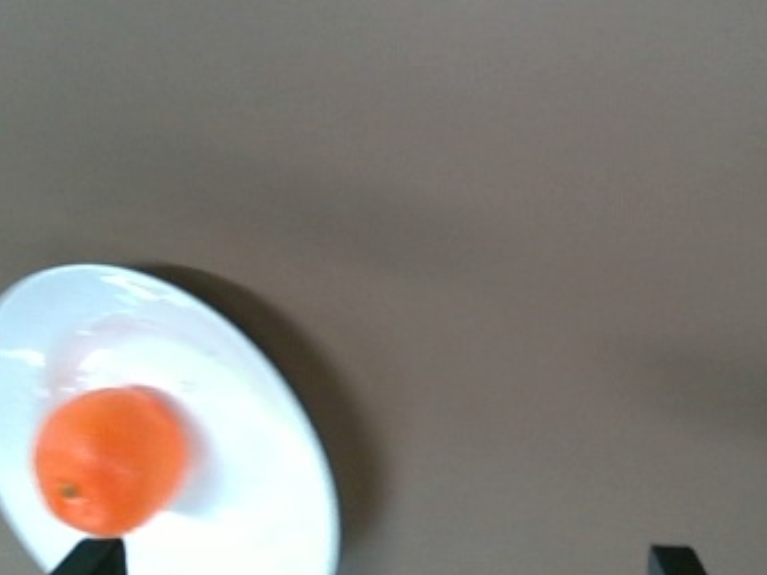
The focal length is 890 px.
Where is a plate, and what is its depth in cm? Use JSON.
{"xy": [254, 548], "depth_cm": 46.6}
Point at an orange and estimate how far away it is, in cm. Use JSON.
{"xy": [110, 462], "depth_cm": 42.2}
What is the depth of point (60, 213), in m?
0.46
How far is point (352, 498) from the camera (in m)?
0.44
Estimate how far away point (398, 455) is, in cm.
42.4
